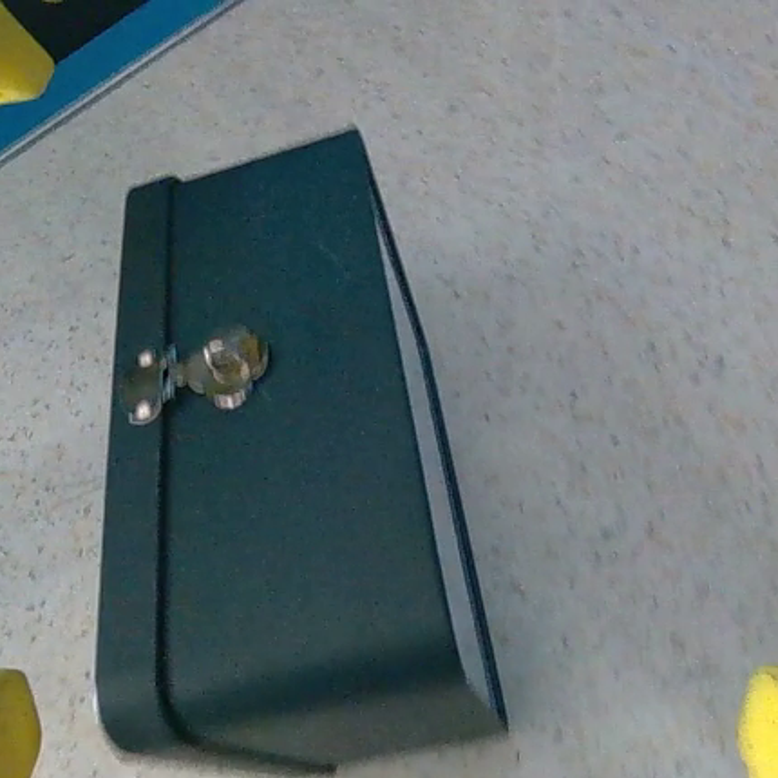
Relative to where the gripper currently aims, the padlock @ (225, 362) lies 1.5 in left and 0.5 in up.
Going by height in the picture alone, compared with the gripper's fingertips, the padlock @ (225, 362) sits higher.
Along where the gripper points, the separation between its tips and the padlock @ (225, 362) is 3.8 in.
